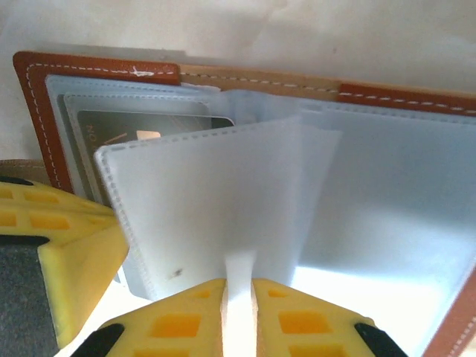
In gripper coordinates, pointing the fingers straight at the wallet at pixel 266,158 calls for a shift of 0.8 centimetres to the right and 4.1 centimetres up.
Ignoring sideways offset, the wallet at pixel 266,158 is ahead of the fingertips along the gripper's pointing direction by 1.1 centimetres.
